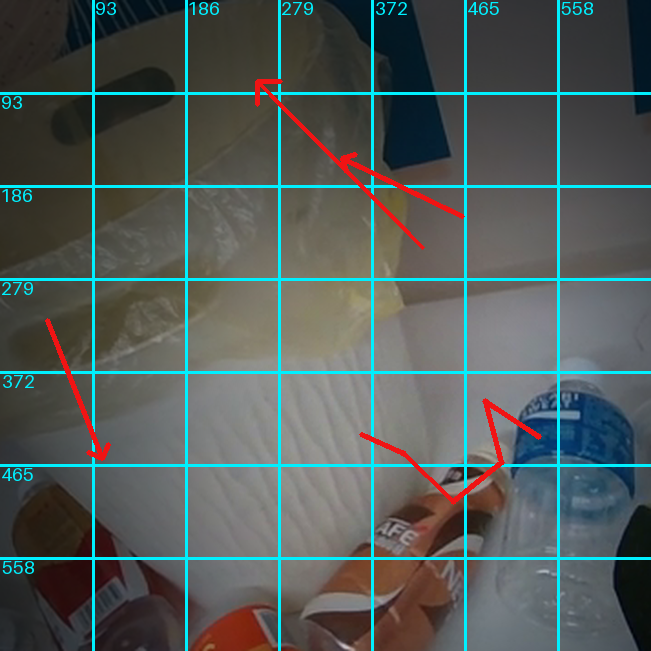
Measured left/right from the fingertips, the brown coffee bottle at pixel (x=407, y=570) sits 7.5 centimetres right.
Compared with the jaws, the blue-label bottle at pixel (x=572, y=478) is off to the right.
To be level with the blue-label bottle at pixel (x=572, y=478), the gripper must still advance 22.5 centimetres.
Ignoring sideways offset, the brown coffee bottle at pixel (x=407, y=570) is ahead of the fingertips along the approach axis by 19.6 centimetres.
